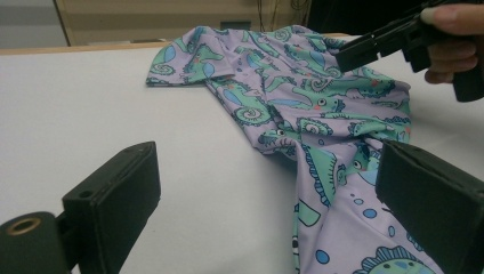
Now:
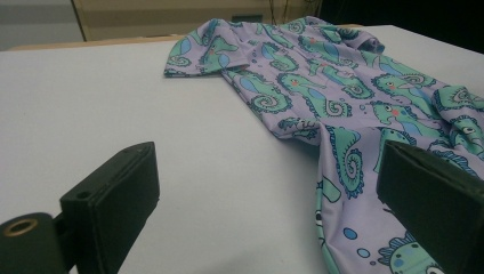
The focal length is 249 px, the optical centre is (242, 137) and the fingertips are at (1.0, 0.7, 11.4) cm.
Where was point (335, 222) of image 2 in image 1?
[310, 248]
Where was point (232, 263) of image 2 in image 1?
out of view
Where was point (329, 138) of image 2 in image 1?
[305, 158]
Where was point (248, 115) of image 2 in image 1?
[231, 127]
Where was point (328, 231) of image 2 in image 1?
[303, 258]
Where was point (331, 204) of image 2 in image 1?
[307, 229]
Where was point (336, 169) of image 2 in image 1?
[314, 189]
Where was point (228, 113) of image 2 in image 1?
[211, 125]
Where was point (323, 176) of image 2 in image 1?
[300, 199]
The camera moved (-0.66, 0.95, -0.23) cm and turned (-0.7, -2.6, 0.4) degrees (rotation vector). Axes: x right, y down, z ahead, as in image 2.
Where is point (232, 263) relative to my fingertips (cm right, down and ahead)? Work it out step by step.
Same point in image 1: out of view, so can't triangulate
Depth by eye ≈ 13.5 cm
Right of the camera = (x - centre x) × depth / focal length = (232 - 242) × 13.5 / 249 = -0.5 cm
Down from the camera = (y - centre y) × depth / focal length = (263 - 137) × 13.5 / 249 = 6.8 cm
From the fingertips = (right, down, depth) - fingertips = (-0.5, 6.8, 13.5) - (1.0, 0.7, 11.4) = (-1.5, 6.1, 2.1) cm
Is that point where the fingertips would close? no
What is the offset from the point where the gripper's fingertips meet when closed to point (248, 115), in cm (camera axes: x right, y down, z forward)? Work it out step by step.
Same point in image 1: (231, 127)
Lens distortion: small
Without the rotation = (231, 127) rotated by (0.7, 2.6, -0.4) degrees = (242, 124)
Shift in y = 124 - 115 = 9 px, too small to triangulate
Depth by eye ≈ 25.3 cm
Right of the camera = (x - centre x) × depth / focal length = (248 - 242) × 25.3 / 249 = 0.6 cm
Down from the camera = (y - centre y) × depth / focal length = (115 - 137) × 25.3 / 249 = -2.2 cm
From the fingertips = (right, down, depth) - fingertips = (0.6, -2.2, 25.3) - (1.0, 0.7, 11.4) = (-0.4, -2.9, 13.9) cm
Is that point where the fingertips would close? no
